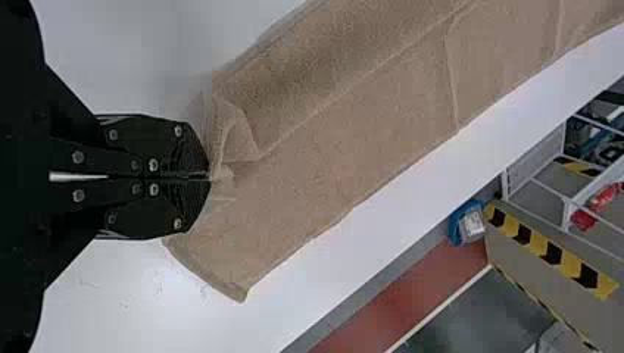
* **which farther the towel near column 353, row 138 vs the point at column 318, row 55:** The towel near column 353, row 138
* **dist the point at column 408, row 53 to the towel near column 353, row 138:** 11 cm
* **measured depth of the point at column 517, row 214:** 211 cm
